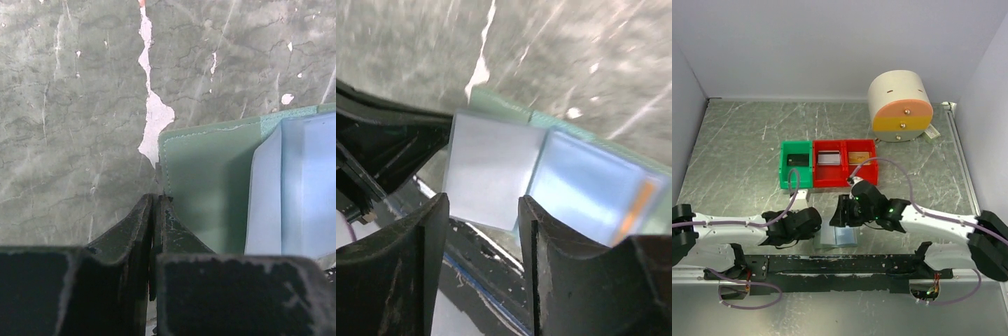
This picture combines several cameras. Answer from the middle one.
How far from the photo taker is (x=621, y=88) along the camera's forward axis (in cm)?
15.6

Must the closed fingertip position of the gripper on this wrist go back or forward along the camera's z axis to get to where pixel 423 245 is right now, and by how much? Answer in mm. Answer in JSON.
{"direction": "back", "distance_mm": 47}

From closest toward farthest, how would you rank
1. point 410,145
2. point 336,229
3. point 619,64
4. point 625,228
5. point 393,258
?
point 393,258, point 619,64, point 625,228, point 410,145, point 336,229

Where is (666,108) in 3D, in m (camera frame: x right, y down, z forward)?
(0.085, -0.031, 0.146)

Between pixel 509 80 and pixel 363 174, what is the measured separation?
119mm

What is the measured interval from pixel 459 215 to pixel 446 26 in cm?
15.0

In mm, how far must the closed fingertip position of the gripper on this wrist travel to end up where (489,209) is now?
62

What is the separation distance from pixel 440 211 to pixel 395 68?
194mm

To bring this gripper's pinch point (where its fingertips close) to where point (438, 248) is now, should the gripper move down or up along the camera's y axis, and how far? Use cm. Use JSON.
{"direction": "down", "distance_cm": 2.2}

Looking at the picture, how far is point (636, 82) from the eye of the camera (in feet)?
0.494

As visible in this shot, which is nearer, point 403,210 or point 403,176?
point 403,176

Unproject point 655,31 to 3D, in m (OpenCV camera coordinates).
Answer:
(0.076, -0.069, 0.140)

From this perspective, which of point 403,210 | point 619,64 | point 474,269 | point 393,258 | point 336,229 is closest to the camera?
point 393,258

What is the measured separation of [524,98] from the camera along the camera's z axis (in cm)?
19.3

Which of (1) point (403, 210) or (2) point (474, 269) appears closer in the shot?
(2) point (474, 269)

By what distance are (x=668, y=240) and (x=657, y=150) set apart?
0.136 meters

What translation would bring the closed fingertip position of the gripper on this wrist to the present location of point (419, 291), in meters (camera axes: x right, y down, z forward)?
(-0.021, 0.028, -0.054)

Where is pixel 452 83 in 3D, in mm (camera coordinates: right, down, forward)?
(-43, -71, 228)

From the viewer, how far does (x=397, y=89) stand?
10.80 inches

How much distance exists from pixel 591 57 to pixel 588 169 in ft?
0.224

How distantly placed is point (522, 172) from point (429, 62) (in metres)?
0.130

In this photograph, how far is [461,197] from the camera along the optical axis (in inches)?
7.98

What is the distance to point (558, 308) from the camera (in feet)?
0.221

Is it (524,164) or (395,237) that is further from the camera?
(524,164)

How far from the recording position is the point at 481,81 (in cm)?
21.1

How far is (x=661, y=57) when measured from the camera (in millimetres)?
141

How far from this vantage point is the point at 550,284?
2.92 inches
